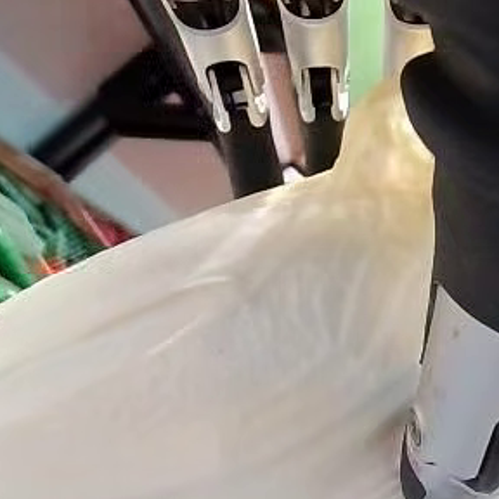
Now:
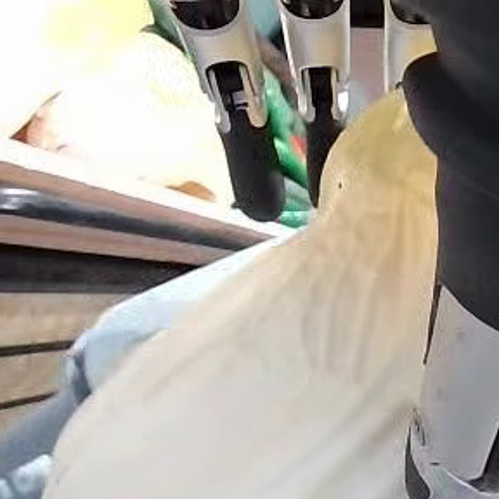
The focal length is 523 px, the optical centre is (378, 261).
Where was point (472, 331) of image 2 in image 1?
moved
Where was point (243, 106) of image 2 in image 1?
on the gripper
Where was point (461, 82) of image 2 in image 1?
on the gripper
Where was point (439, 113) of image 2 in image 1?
on the gripper
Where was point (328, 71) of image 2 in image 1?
on the gripper
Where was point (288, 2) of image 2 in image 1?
on the gripper
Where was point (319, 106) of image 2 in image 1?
on the gripper
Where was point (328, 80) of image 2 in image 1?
on the gripper
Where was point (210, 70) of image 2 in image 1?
on the gripper
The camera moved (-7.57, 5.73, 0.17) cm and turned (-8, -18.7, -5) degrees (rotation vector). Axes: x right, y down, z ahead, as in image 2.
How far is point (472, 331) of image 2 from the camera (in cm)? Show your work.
Match in image 1: it moved, so can't triangulate
Estimated depth ≈ 6.9 cm
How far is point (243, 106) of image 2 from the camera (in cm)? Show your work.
Match in image 1: it moves with the camera, so can't triangulate
Estimated depth ≈ 14.7 cm
